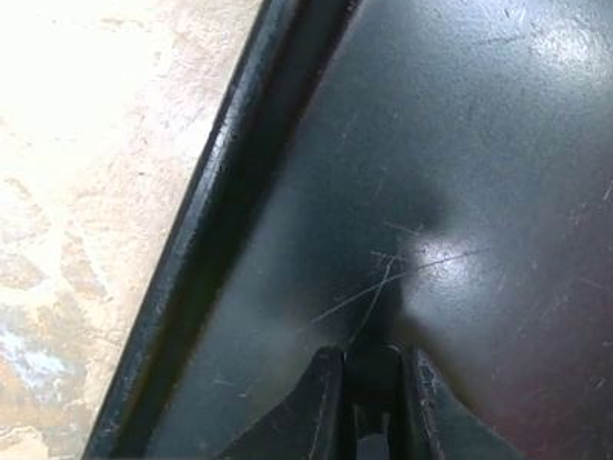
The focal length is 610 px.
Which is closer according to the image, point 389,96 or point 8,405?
point 389,96

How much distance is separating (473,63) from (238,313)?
3.34 inches

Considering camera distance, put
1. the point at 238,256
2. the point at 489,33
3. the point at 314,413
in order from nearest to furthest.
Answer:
the point at 314,413 < the point at 489,33 < the point at 238,256

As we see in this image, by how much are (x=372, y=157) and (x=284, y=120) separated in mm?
23

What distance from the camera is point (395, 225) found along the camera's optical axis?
15.0cm

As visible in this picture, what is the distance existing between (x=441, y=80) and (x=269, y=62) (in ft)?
0.137

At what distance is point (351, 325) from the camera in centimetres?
16.3

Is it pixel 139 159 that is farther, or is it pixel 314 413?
pixel 139 159

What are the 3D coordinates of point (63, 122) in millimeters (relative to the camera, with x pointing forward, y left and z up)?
(144, 53, 23)

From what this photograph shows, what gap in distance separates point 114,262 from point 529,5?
0.375 ft

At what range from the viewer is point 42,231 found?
15.5 centimetres

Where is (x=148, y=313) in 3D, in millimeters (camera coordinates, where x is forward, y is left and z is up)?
(138, 35, -19)

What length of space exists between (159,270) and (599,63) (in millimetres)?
107

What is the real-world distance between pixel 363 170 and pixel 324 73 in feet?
0.078

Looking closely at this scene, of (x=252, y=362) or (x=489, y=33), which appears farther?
(x=252, y=362)

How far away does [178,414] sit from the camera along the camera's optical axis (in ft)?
0.578

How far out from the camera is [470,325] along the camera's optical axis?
0.530ft

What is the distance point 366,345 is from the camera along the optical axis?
166 millimetres

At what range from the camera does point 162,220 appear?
15.3cm

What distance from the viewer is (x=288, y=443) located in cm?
8.5

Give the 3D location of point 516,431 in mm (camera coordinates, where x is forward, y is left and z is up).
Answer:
(177, -65, -62)

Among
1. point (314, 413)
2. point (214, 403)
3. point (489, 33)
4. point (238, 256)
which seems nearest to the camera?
point (314, 413)

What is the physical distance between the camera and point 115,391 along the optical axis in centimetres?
14.7
